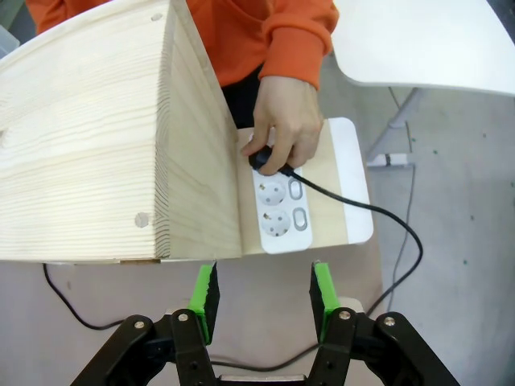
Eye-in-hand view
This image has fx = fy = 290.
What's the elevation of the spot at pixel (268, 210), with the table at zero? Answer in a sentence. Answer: Relative to the table, the height of the spot at pixel (268, 210) is 88 millimetres.
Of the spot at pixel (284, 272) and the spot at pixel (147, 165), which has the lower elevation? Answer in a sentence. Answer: Of the spot at pixel (284, 272) and the spot at pixel (147, 165), the spot at pixel (284, 272) is lower.
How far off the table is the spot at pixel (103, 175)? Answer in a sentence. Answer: Measured up from the table, the spot at pixel (103, 175) is at 342 millimetres.
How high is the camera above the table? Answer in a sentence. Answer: The lens's height over the table is 476 millimetres.
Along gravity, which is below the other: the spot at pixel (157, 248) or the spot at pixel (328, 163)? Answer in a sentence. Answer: Of the spot at pixel (157, 248) and the spot at pixel (328, 163), the spot at pixel (328, 163) is lower.
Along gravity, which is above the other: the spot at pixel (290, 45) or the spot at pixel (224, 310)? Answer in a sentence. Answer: The one that's higher is the spot at pixel (290, 45).
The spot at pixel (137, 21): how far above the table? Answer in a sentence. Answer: Relative to the table, the height of the spot at pixel (137, 21) is 344 millimetres.
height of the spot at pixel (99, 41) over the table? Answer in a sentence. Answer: Relative to the table, the height of the spot at pixel (99, 41) is 344 millimetres.
